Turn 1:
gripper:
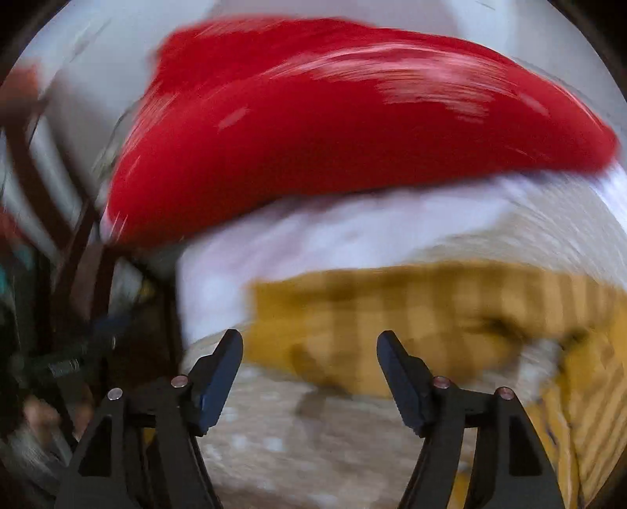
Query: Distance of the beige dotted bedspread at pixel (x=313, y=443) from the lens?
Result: 0.124 metres
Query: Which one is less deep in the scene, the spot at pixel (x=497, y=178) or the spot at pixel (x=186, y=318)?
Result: the spot at pixel (x=186, y=318)
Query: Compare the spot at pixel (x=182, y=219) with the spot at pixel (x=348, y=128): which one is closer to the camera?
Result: the spot at pixel (x=348, y=128)
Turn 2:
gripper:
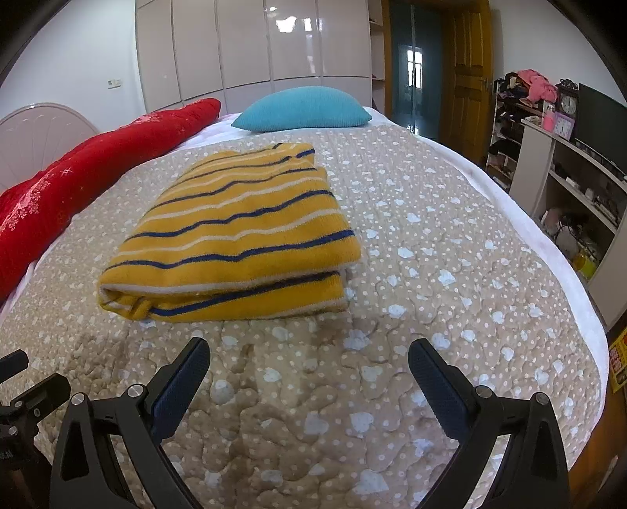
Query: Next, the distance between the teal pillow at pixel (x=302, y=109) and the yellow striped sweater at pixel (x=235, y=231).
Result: 0.631 metres
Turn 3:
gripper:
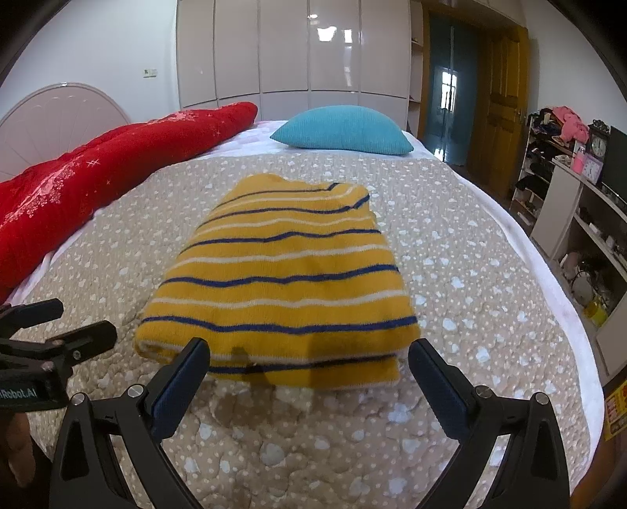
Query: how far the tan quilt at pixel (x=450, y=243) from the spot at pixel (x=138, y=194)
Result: 0.640 metres
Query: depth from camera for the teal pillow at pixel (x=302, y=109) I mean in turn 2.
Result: 0.612 metres
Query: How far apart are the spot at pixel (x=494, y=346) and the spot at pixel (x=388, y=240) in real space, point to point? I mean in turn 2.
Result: 0.137 metres
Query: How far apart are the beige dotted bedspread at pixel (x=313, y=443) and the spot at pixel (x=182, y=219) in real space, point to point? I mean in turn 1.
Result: 0.240 metres
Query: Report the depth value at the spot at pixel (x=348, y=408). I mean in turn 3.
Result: 0.147 metres
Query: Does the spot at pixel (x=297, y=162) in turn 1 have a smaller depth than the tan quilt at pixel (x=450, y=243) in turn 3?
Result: yes
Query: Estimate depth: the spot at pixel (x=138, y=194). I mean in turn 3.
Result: 0.450 metres
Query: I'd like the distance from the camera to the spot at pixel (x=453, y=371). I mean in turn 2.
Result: 0.074 metres
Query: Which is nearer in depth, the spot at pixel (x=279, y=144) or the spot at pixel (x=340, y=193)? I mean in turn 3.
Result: the spot at pixel (x=340, y=193)
